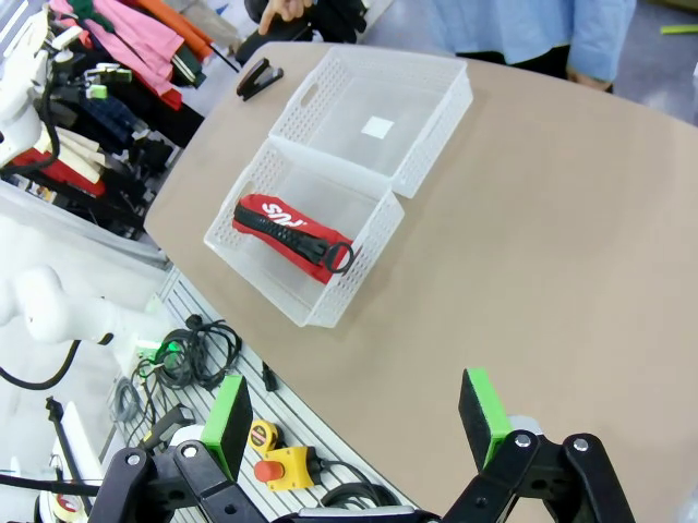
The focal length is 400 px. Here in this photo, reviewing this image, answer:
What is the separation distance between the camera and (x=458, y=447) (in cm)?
41.1

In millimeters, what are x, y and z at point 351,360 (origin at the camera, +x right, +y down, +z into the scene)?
(3, 120, 518)

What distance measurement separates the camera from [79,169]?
1.53 m

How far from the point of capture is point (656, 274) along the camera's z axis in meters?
0.35

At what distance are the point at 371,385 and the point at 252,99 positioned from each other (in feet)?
2.35

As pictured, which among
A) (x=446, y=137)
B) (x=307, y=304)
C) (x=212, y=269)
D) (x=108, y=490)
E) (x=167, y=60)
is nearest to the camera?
(x=108, y=490)

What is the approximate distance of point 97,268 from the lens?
178.5 cm

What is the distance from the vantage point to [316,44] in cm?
81.2

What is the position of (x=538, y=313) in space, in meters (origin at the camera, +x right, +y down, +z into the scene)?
(0.214, 0.049, 0.414)

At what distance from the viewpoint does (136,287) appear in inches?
79.26

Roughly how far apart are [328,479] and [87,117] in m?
1.96

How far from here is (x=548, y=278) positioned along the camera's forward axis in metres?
0.42

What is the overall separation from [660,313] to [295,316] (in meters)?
0.44

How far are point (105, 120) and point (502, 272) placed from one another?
193.6cm

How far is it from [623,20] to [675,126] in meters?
0.18

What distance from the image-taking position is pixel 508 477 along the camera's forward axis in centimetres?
8.1

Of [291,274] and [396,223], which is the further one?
[291,274]

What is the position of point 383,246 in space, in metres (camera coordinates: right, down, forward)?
(0.047, -0.032, 0.544)

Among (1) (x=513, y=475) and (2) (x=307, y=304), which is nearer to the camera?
(1) (x=513, y=475)

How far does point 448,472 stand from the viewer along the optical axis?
0.41m

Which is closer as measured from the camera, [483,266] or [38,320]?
[483,266]

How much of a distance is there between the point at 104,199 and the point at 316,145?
1.81 meters

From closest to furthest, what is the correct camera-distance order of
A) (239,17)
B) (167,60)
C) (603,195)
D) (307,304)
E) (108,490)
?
(108,490) < (603,195) < (307,304) < (167,60) < (239,17)
